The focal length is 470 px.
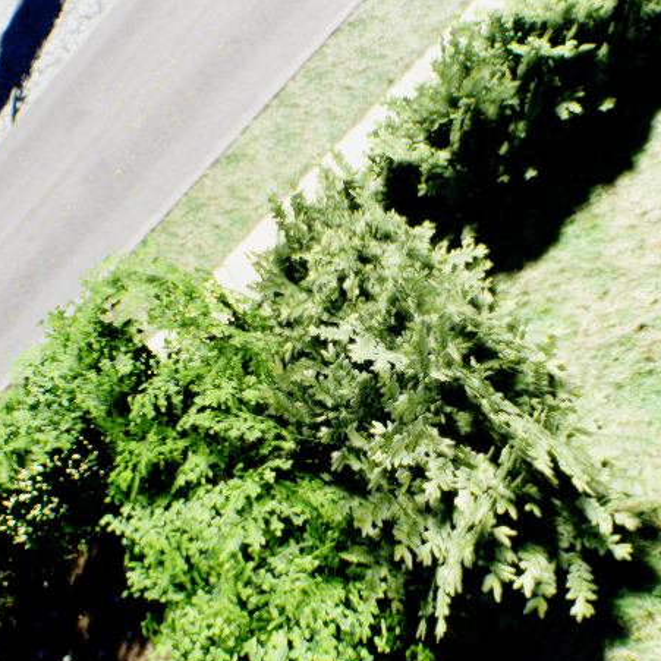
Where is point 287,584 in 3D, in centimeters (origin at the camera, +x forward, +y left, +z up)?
(258, 23, -144)

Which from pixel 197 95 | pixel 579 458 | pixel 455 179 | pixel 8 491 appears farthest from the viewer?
pixel 197 95

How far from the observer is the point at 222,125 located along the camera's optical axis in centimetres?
859

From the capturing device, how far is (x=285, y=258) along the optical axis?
4626mm

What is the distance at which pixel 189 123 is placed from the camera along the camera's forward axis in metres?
9.22

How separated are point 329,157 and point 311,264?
10.2ft

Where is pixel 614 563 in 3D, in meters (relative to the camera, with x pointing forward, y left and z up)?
(3.05, -2.07, -1.69)

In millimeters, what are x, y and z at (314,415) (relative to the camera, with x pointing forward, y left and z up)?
(3959, 119, -734)

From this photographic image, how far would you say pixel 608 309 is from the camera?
3.80 metres

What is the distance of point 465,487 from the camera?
2.94 meters

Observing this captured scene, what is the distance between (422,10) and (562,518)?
6.67 metres

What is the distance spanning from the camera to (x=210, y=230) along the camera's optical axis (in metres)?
7.35

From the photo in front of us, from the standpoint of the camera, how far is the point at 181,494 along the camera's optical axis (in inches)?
140

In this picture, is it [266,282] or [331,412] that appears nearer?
[331,412]

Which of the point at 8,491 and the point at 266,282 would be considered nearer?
the point at 266,282

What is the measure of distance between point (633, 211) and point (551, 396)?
1.90 meters

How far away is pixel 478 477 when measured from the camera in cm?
266

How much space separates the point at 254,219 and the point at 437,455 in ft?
15.9

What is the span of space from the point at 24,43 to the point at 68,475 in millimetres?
18022

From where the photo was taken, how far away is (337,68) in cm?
718

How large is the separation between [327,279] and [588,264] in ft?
7.70

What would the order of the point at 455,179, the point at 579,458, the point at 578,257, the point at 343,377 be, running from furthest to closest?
the point at 455,179 > the point at 578,257 > the point at 343,377 > the point at 579,458

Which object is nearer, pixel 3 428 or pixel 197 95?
pixel 3 428
